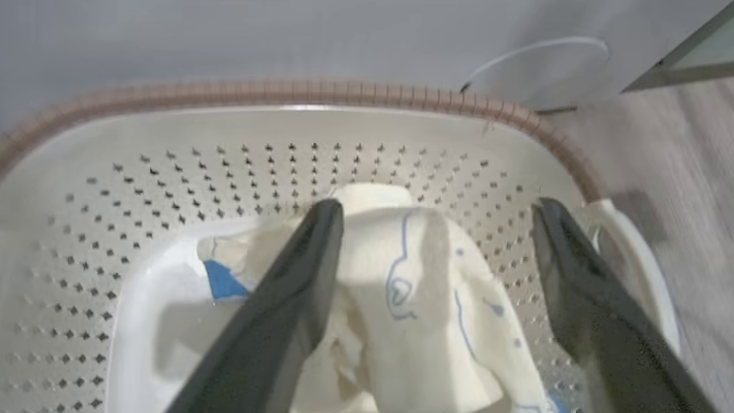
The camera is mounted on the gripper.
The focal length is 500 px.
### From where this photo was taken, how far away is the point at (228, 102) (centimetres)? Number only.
26.4

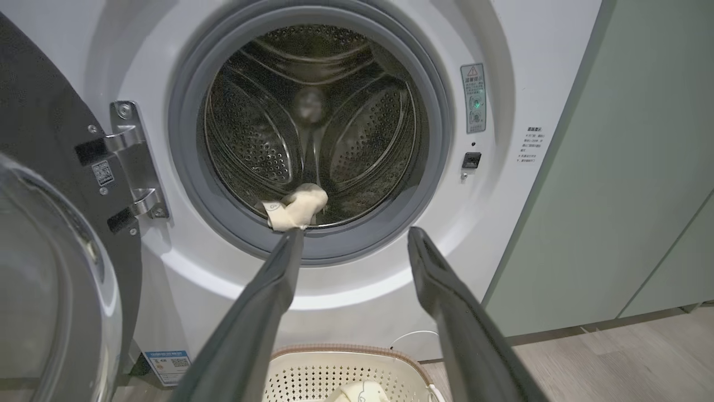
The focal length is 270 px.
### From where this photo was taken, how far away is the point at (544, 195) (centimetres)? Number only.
39.0

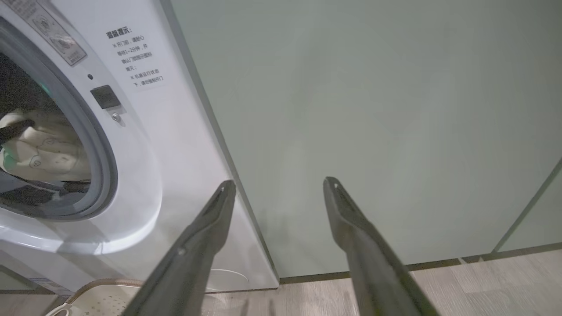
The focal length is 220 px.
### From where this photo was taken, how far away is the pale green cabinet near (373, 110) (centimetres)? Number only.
21.4

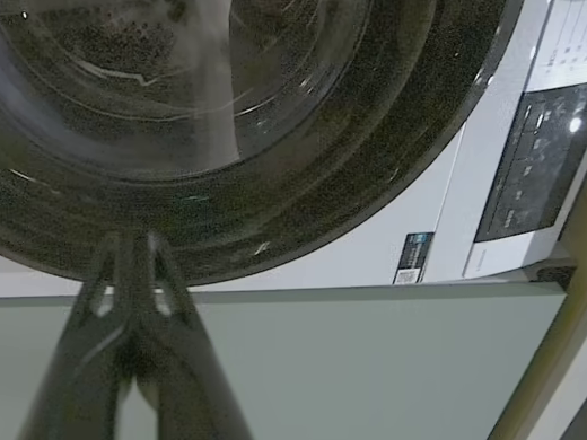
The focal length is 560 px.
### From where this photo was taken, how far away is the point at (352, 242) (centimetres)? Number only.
55.6

